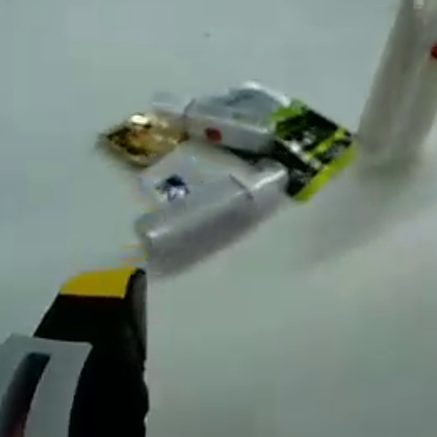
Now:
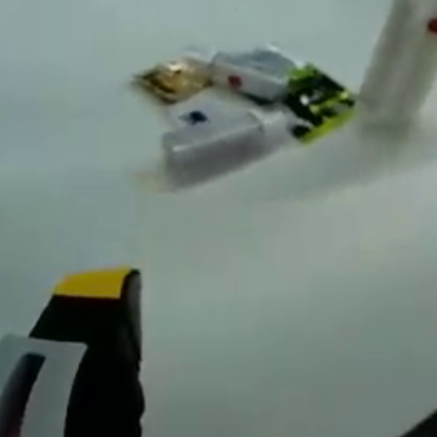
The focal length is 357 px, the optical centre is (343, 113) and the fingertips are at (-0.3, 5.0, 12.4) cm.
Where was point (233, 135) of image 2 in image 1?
[216, 210]
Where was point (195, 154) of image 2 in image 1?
[175, 239]
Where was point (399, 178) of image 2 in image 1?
[407, 227]
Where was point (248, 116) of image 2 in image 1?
[232, 181]
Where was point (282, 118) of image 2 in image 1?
[271, 178]
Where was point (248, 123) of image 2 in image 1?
[233, 190]
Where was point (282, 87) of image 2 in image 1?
[267, 137]
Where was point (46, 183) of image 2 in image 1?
[18, 281]
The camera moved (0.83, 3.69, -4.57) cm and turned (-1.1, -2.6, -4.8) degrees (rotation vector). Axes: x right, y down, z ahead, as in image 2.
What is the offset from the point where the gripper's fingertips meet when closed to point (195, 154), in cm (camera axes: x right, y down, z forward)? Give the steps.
Match in image 1: (175, 239)
Lens distortion: too large to triangulate
Depth by eye ≈ 25.6 cm
Right of the camera ≈ -11.3 cm
Down from the camera ≈ 3.2 cm
Offset = (right, down, depth) − fingertips = (-11.3, 3.2, 25.6) − (-0.3, 5.0, 12.4) = (-11.0, -1.8, 13.2) cm
Between the fingers? no
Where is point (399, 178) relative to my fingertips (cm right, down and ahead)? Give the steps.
Match in image 1: (407, 227)
Lens distortion: too large to triangulate
Depth by eye ≈ 34.1 cm
Right of the camera ≈ 5.5 cm
Down from the camera ≈ 6.4 cm
Offset = (right, down, depth) − fingertips = (5.5, 6.4, 34.1) − (-0.3, 5.0, 12.4) = (5.8, 1.4, 21.7) cm
Between the fingers? no
